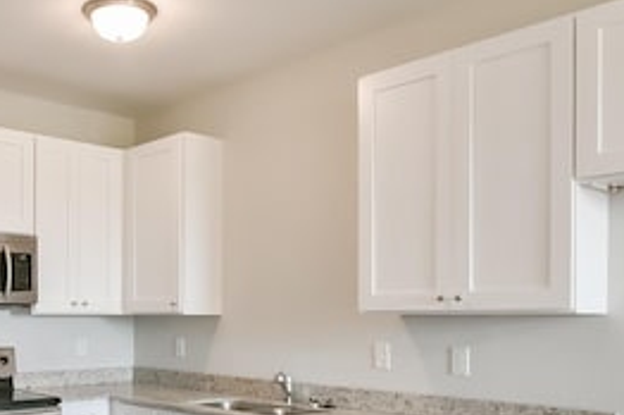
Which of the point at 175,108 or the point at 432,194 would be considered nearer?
the point at 432,194

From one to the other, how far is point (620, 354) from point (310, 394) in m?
1.50

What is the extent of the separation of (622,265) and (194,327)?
2.44m

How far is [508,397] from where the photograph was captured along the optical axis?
125 inches

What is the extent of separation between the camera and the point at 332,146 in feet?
12.9

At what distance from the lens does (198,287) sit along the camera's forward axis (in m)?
4.26

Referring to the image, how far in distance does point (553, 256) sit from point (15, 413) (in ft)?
8.45

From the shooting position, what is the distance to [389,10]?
11.7 feet

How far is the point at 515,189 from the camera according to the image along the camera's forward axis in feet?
9.76

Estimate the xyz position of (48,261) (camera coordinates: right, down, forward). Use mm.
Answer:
(-1530, 303, 4107)

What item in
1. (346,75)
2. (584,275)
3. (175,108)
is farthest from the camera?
(175,108)

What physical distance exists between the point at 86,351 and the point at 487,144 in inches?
112

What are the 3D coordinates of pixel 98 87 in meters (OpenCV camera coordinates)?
(-1.30, -0.72, 4.43)

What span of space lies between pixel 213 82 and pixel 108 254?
1201 millimetres

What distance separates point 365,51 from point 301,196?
0.78m

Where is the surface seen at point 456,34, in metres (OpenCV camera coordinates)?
(0.59, -0.73, 3.54)

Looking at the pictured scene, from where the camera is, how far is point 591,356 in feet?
9.88

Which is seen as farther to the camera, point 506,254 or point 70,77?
point 70,77

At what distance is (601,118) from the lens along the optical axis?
9.20 feet

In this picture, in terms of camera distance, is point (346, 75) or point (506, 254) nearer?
point (506, 254)

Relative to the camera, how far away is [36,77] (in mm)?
4171

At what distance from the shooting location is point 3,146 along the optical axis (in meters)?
3.96

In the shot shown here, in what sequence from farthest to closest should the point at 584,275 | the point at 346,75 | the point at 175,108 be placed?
1. the point at 175,108
2. the point at 346,75
3. the point at 584,275
